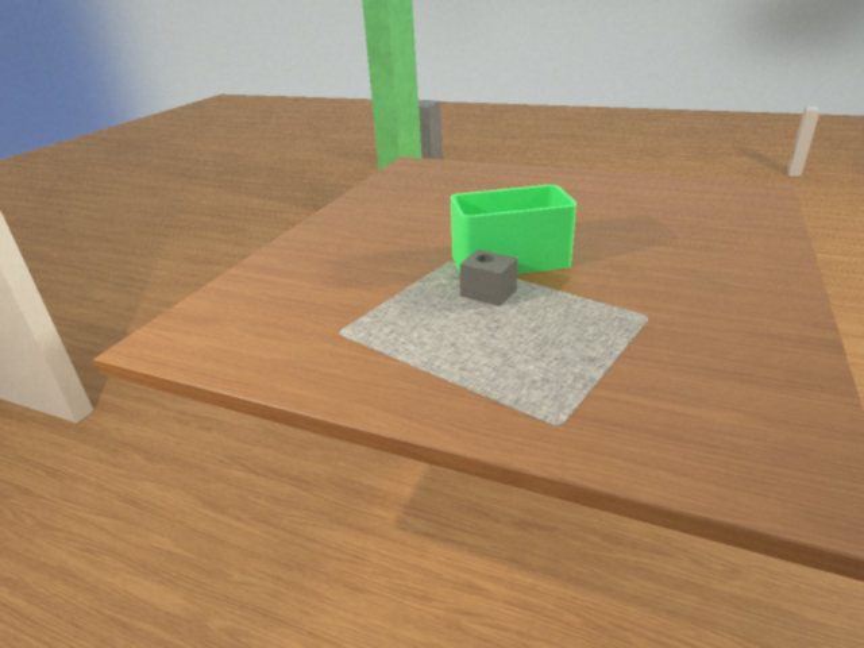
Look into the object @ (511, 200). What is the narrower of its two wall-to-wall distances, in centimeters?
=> 9.5
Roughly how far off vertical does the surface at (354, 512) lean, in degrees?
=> 90
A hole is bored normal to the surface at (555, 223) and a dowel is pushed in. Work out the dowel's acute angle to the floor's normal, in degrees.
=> 90
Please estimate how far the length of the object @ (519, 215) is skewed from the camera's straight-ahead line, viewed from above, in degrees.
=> 83
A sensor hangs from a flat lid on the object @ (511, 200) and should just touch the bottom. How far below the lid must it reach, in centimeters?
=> 10.1
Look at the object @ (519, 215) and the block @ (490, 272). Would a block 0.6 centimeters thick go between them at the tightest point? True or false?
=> true
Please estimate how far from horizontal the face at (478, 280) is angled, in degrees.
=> 90
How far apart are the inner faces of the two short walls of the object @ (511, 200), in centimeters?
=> 17.6
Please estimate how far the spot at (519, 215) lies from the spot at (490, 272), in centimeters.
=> 11.8
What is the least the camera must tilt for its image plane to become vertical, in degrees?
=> 32
